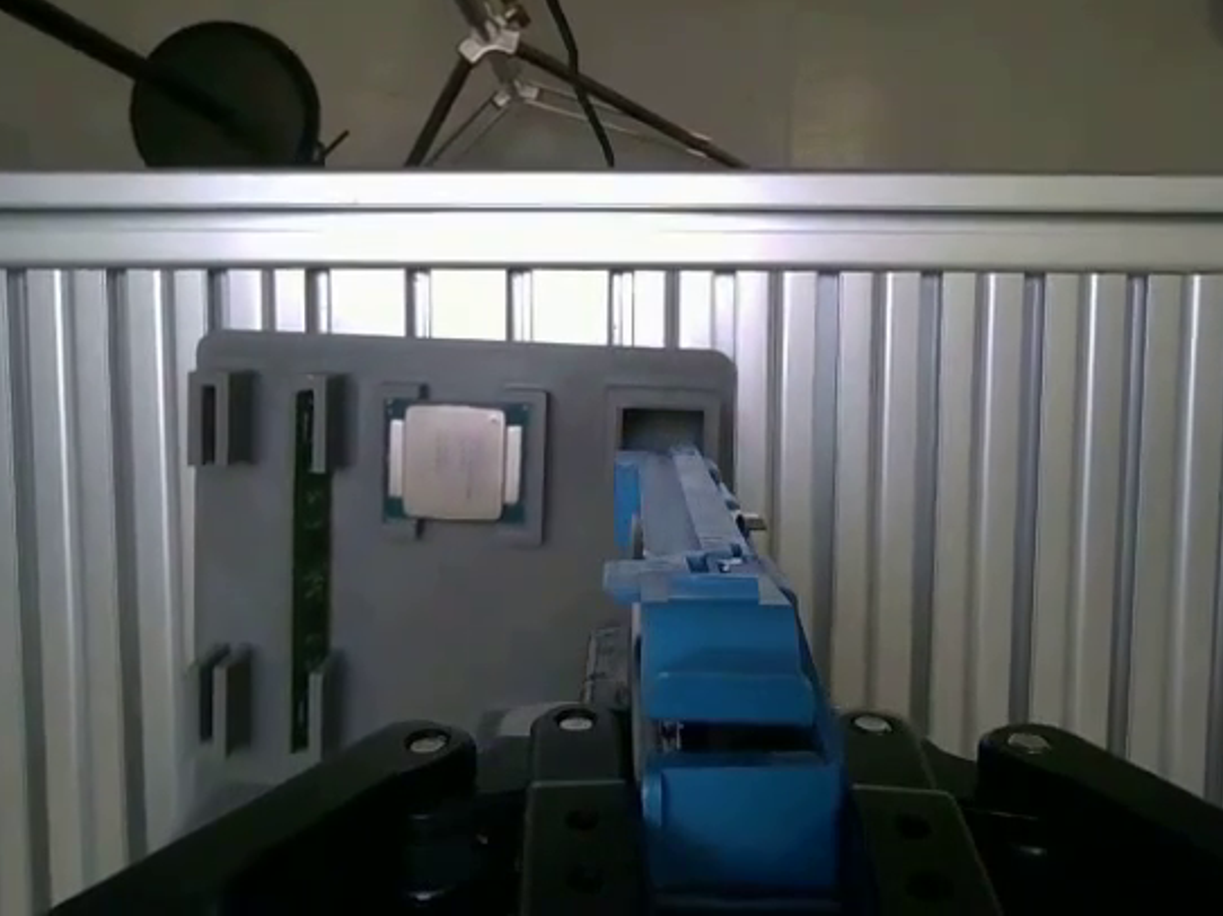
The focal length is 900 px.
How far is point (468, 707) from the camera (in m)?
0.344
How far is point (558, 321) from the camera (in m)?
0.345
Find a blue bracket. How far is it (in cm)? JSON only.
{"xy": [736, 734], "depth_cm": 10.5}
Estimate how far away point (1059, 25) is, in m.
1.141
